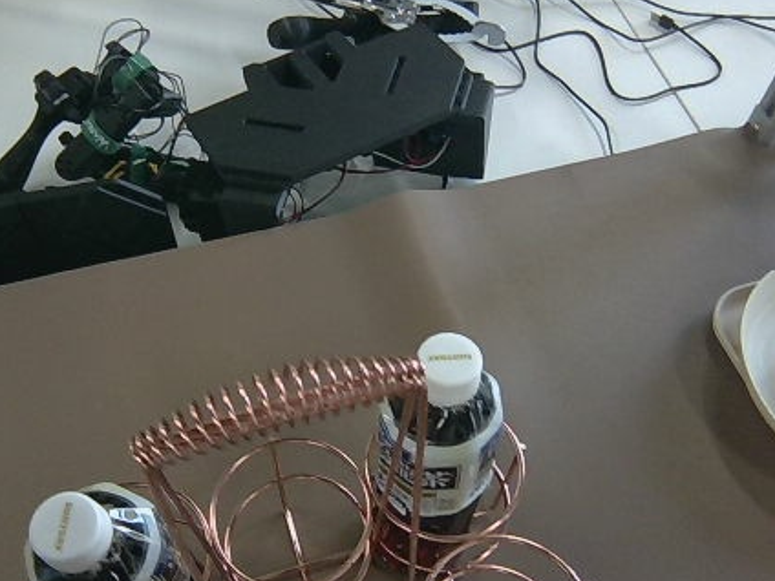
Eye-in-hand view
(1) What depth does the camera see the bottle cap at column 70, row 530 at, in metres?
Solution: 0.340
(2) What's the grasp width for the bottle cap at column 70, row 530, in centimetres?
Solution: 3.3
